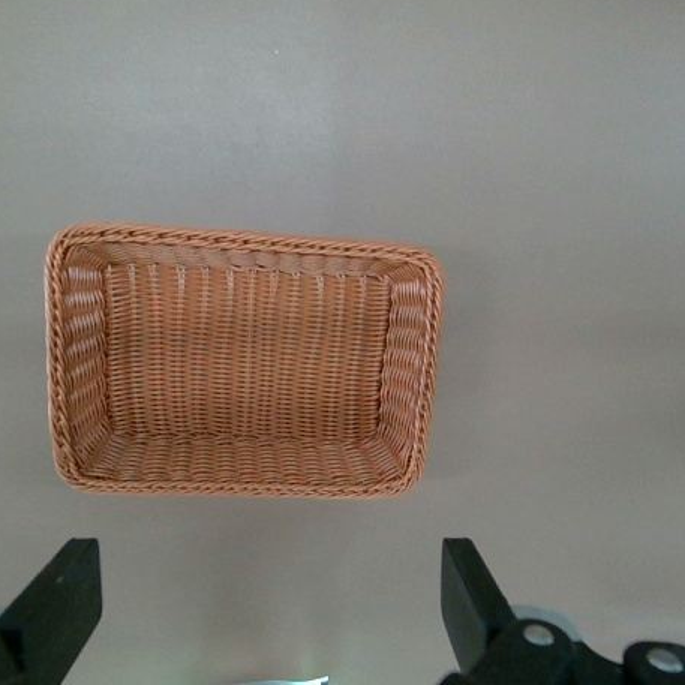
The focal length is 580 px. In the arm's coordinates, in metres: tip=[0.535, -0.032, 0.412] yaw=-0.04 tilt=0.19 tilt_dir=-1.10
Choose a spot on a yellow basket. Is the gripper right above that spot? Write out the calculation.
Yellow basket: pixel (225, 363)
Going straight down, the gripper lands at: (256, 290)
Offset right in the image ≈ -0.034 m
Offset up in the image ≈ -0.070 m
Image right, in the arm's axes = (cos(yaw), sin(yaw)) = (cos(-0.04), sin(-0.04)) = (0.999, -0.040)
Image up, in the arm's axes = (-sin(yaw), cos(yaw)) = (0.040, 0.999)
Move = offset right × image right + offset up × image up = -0.034 × (0.999, -0.040) + (-0.070) × (0.040, 0.999) = (-0.037, -0.069) m
New position = tip + move = (0.535, -0.032) + (-0.037, -0.069) = (0.498, -0.101) m
Distance to move = √((-0.037)² + (-0.069)²) = 0.078 m
Lined up (within 0.02 m)? 0.078 ≥ 0.02, so no
